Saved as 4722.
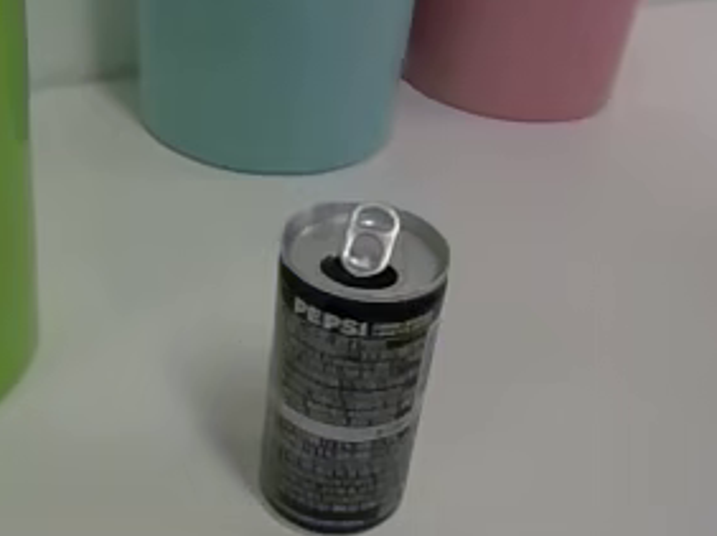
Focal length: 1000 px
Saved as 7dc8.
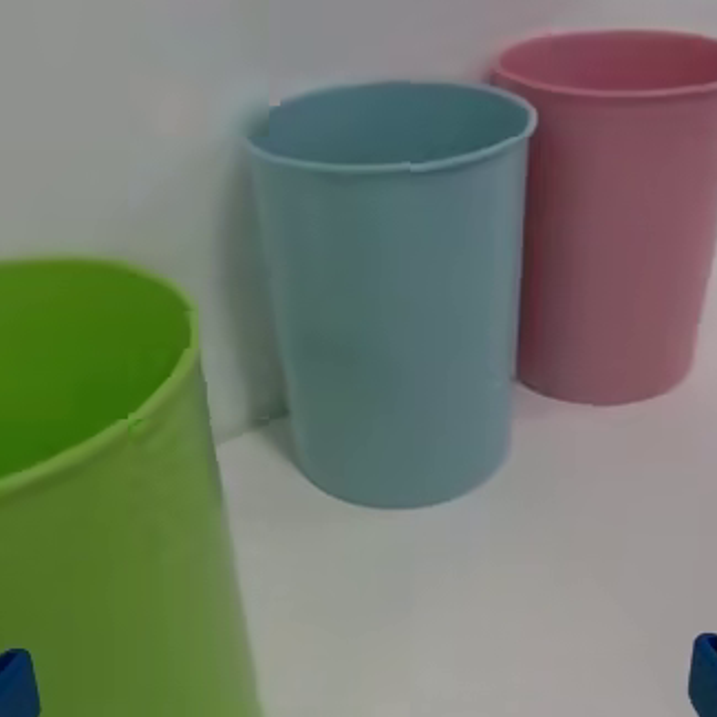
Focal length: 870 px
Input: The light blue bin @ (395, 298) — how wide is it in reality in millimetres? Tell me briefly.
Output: Around 149 millimetres, I'd say.
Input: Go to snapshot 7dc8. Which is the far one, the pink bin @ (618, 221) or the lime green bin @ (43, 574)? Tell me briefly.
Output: the pink bin
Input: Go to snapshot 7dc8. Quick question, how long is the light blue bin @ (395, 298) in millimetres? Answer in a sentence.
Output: It measures roughly 268 millimetres.
